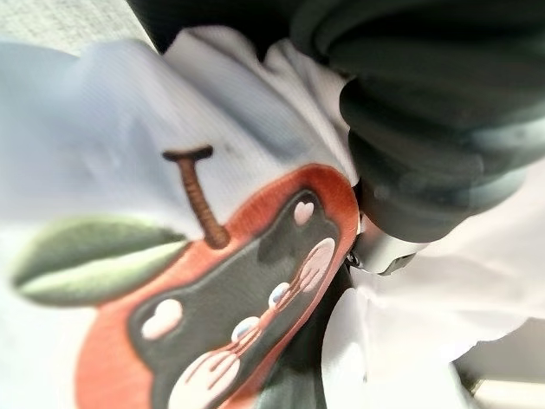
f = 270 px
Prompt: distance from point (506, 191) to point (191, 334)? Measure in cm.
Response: ~10.6 cm.

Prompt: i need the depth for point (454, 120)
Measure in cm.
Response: ~6.8 cm.

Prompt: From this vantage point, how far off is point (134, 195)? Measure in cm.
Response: ~5.0 cm.

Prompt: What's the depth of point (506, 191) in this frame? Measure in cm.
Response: ~8.8 cm.

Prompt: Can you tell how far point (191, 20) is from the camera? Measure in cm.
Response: ~6.6 cm.

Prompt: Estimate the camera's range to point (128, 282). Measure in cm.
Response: ~5.0 cm.

